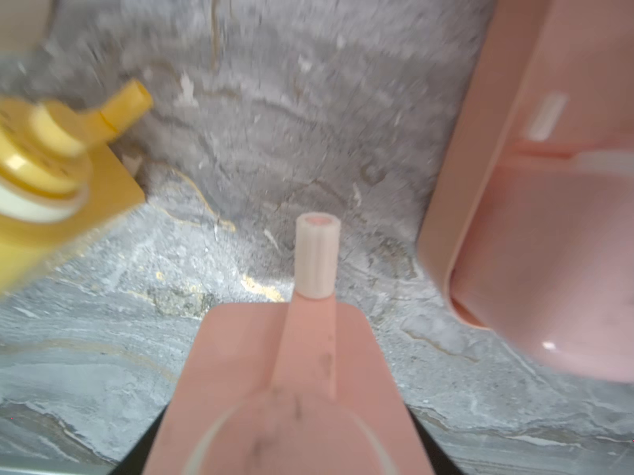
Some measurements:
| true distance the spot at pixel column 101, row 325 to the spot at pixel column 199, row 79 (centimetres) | 15.1 |
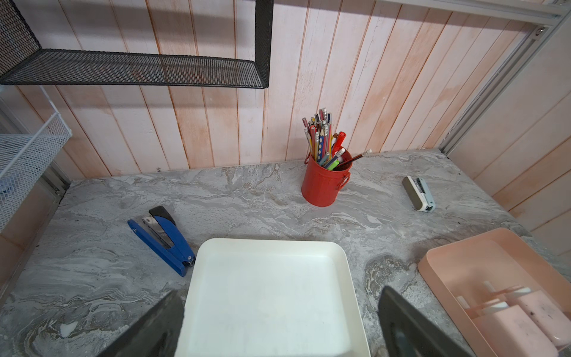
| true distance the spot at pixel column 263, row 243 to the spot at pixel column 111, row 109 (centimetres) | 40.1 |
